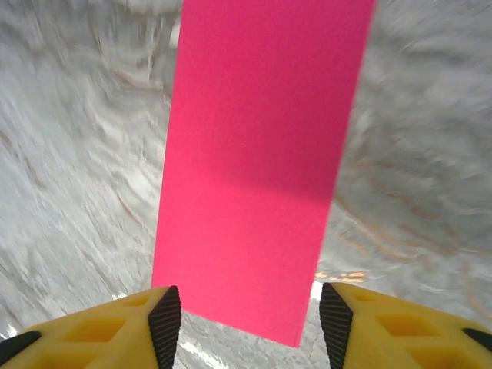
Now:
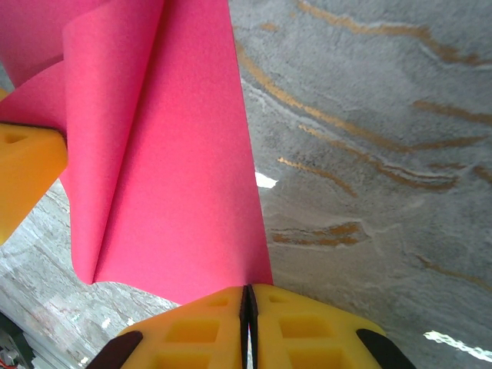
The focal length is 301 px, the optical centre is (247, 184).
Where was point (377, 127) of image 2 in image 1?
[384, 230]
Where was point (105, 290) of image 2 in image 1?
hidden
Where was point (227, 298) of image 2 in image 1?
on the gripper
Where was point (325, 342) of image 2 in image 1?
on the gripper
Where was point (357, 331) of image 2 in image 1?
on the gripper
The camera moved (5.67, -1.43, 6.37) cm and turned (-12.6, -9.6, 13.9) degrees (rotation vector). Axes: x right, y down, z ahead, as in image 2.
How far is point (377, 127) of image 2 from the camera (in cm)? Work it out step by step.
Same point in image 1: (384, 230)
Lens distortion: small
With the camera's turn undone = (384, 230) rotated by (12.6, 9.6, -13.9) degrees = (450, 121)
Parallax in x = 450 - 377 = 73 px
Pixels from centre = 450 - 247 = 203 px
Depth = (focal length * move right - pixels from centre * move ahead) / parallax = (301 * 5.67 - 203 * 6.37) / 73 = (1706.67 - 1293.11) / 73 = 413.56 / 73 = 5.7 cm
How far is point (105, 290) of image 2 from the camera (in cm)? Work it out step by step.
Same point in image 1: hidden, so can't triangulate
Estimated depth: about 15.3 cm
